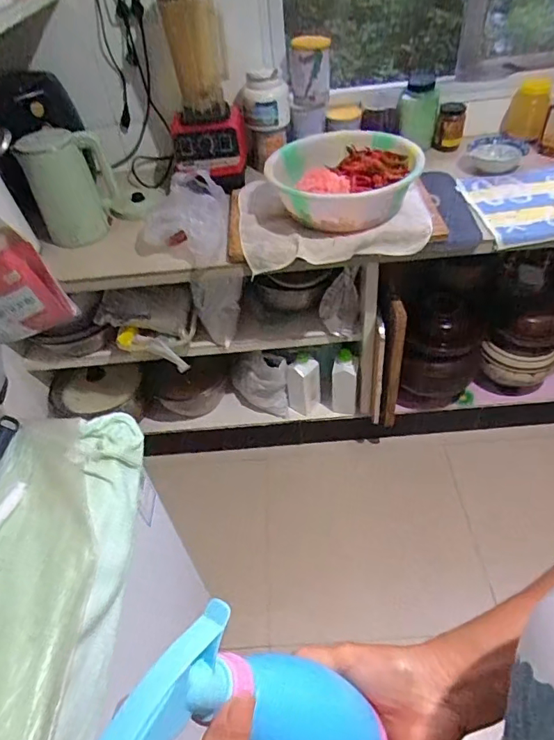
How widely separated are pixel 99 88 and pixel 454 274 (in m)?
1.18

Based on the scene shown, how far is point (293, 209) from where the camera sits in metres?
1.17

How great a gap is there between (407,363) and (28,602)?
114.8 centimetres

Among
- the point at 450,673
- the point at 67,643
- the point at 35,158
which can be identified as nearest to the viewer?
the point at 450,673

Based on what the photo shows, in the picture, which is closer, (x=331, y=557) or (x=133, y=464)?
(x=133, y=464)

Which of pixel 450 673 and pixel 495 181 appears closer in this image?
pixel 450 673

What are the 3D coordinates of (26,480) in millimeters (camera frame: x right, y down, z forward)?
(-344, 155, 678)

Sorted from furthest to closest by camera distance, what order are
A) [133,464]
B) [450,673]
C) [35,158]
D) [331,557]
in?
[331,557], [35,158], [133,464], [450,673]

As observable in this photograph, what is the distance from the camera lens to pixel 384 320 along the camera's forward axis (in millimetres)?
1348

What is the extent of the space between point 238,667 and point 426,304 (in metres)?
1.31

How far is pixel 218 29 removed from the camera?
112.9 centimetres

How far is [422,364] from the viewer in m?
1.45

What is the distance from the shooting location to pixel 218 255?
3.739 ft

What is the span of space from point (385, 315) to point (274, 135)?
56.0cm

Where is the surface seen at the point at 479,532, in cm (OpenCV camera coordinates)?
(62.2, 50.1, 146.9)

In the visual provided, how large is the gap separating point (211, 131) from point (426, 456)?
116.3 centimetres

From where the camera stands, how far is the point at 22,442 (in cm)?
72.9

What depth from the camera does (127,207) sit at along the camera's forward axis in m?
1.30

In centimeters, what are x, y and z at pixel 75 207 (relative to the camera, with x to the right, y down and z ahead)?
(-48.1, -38.5, 122.4)

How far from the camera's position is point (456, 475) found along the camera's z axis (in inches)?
62.83

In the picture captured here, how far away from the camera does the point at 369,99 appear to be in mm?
1406

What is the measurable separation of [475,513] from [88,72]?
1663 millimetres

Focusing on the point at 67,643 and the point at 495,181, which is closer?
the point at 67,643
